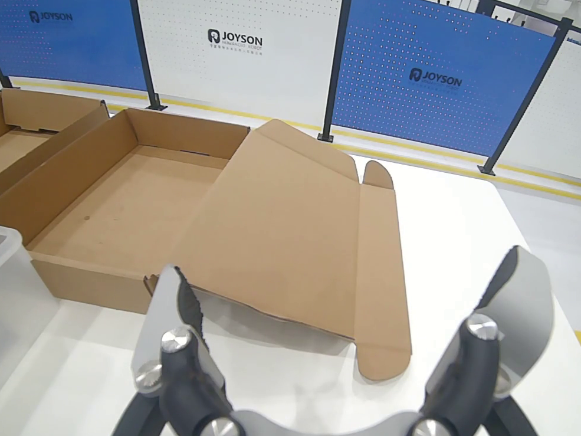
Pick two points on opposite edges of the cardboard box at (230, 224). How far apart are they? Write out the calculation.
True size ≈ 48.2 cm
Edges: (31, 172), (402, 270)
Size in the image = √((402 - 31)² + (270 - 172)²) = 384 px
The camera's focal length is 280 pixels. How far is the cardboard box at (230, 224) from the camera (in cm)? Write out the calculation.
Distance = focal length × true size / size in the image = 280 × 48.2 / 384 = 35.1 cm
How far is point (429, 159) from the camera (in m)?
2.462
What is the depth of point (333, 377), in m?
0.275
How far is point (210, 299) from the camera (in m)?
0.312
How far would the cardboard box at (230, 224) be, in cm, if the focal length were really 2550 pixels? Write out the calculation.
Distance = focal length × true size / size in the image = 2550 × 48.2 / 384 = 320.1 cm
